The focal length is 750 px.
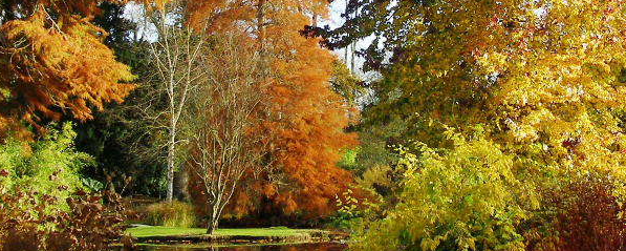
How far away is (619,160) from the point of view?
457 inches

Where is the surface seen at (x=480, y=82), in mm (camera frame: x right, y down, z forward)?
(2596, -665, 11538)

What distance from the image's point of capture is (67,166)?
1791 cm

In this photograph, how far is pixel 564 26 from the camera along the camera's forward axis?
37.2ft

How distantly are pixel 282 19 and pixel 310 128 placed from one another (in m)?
4.53

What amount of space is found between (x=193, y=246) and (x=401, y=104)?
797 cm

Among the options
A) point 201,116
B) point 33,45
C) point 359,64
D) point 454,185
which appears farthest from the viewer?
point 359,64

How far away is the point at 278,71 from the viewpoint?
25389 mm

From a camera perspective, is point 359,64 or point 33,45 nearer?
point 33,45

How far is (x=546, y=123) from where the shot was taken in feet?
35.7

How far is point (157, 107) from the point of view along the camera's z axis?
29.2 m

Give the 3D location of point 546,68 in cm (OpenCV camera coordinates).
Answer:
(335, -81, 1066)

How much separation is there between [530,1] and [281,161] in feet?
47.0

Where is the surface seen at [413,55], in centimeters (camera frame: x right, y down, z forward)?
(162, -113, 1203)

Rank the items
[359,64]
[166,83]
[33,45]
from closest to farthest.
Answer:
[33,45] → [166,83] → [359,64]

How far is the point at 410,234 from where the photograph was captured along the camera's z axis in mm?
9715

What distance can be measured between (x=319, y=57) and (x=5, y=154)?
13.4 m

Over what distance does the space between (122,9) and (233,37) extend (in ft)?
26.5

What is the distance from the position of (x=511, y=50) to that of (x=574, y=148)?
1769mm

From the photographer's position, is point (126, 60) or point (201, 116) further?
point (126, 60)

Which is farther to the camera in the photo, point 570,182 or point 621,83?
point 621,83

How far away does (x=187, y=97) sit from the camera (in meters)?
28.3

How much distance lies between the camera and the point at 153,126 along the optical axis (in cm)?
2704
